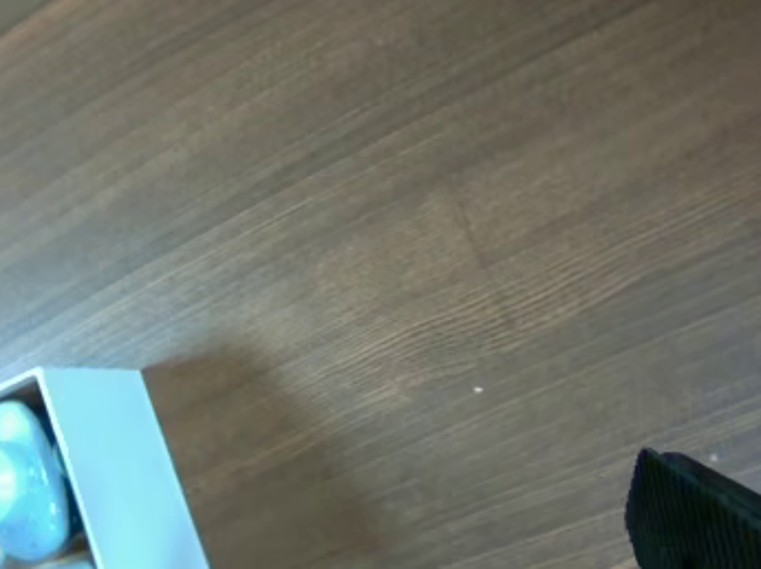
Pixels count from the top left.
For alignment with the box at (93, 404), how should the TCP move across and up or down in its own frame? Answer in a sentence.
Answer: The gripper should go 11.8 centimeters to the left and 18.5 centimeters down.
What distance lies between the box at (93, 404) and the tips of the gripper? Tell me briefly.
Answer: 32.6 centimeters in a straight line.
